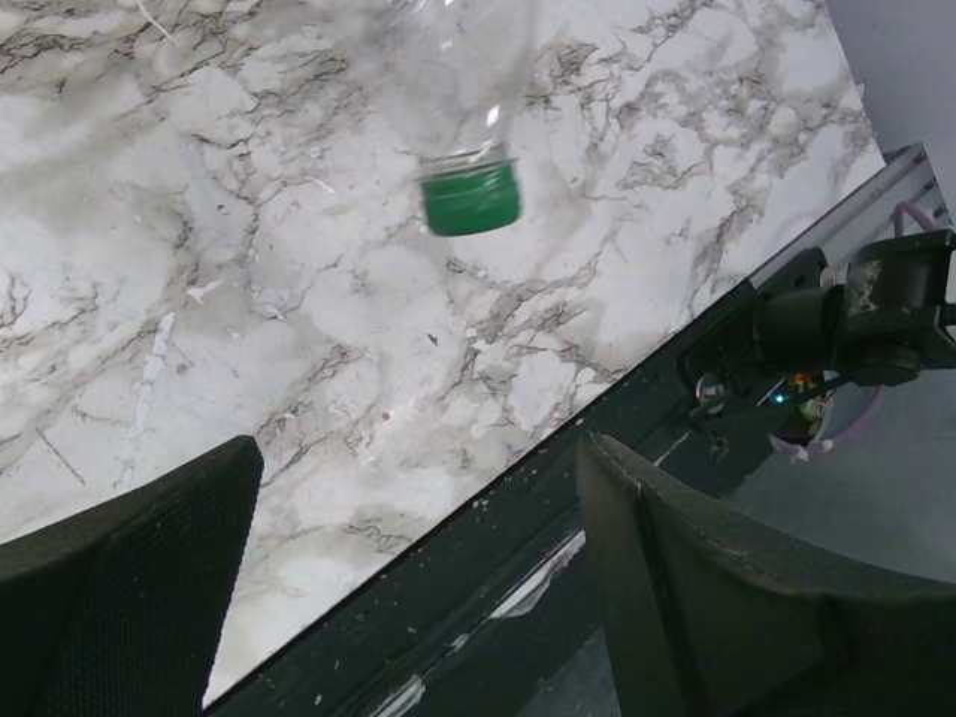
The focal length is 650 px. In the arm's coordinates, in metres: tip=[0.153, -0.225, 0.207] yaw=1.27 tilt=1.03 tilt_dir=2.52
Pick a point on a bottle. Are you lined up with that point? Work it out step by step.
Bottle: at (439, 51)
Spot straight below the gripper: (249, 430)
Gap right in the picture ≈ 0.109 m
Gap up in the picture ≈ 0.228 m
Picture right, in the arm's axes = (cos(yaw), sin(yaw)) = (cos(1.27), sin(1.27)) = (0.296, 0.955)
Picture up, in the arm's axes = (-sin(yaw), cos(yaw)) = (-0.955, 0.296)
Move = gap right × picture right + gap up × picture up = 0.109 × (0.296, 0.955) + 0.228 × (-0.955, 0.296) = (-0.185, 0.172) m
New position = tip + move = (0.153, -0.225) + (-0.185, 0.172) = (-0.032, -0.053) m
Length of the move = √((-0.185)² + 0.172²) = 0.253 m
Lined up (within 0.02 m)? 0.253 ≥ 0.02, so no
